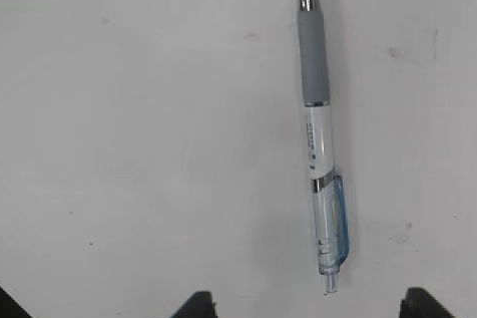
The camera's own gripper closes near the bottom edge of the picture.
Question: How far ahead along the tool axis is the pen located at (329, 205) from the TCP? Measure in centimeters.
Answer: 11.2 cm

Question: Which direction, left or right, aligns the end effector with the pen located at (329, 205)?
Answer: right

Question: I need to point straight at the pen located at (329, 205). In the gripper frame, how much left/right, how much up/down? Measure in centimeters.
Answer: 1.3 cm to the right, then 2.5 cm down

